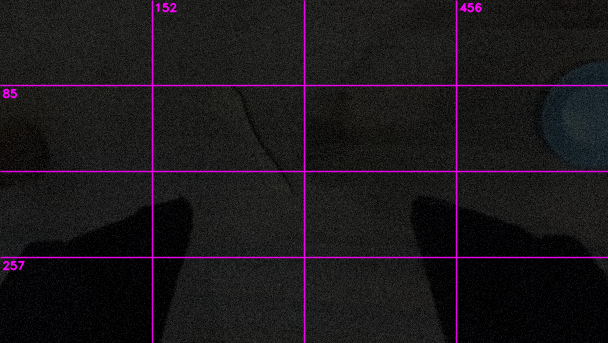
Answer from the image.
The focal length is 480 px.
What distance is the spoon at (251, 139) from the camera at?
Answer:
Roughly 16.4in
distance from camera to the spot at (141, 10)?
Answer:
Roughly 16.2in
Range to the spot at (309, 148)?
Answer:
Roughly 16.3in
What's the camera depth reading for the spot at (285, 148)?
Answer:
Roughly 16.4in
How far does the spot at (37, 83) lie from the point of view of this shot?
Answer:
Roughly 17.3in
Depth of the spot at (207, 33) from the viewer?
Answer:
Roughly 16.0in
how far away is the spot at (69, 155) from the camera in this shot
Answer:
Roughly 17.7in
